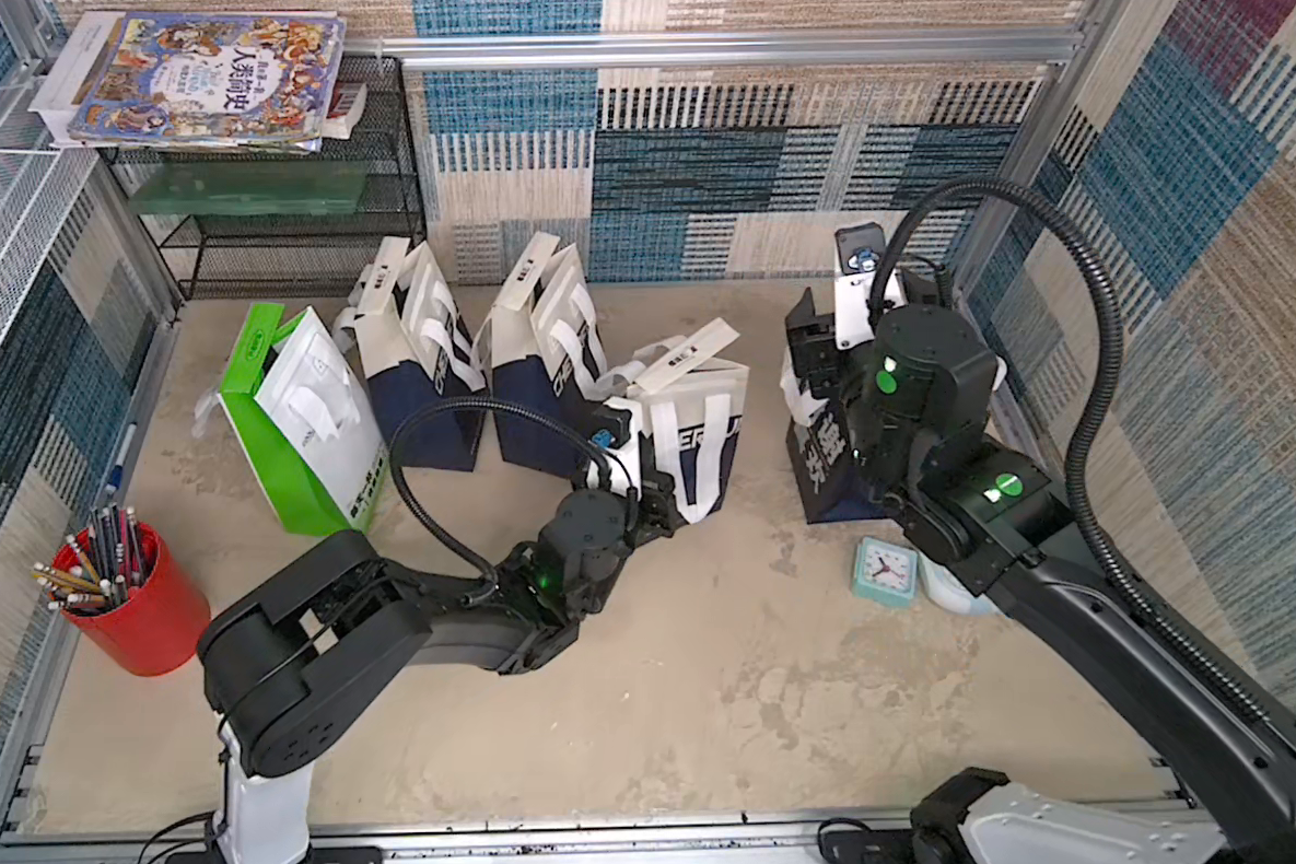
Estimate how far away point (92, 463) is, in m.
1.070
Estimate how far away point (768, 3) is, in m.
0.943
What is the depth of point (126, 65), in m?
0.826
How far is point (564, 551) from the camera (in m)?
0.659
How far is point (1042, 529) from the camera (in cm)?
49.0
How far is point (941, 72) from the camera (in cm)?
101.7
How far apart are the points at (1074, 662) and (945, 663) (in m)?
0.443
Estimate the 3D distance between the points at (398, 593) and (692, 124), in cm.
76.7
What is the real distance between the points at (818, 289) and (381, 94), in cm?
70.0
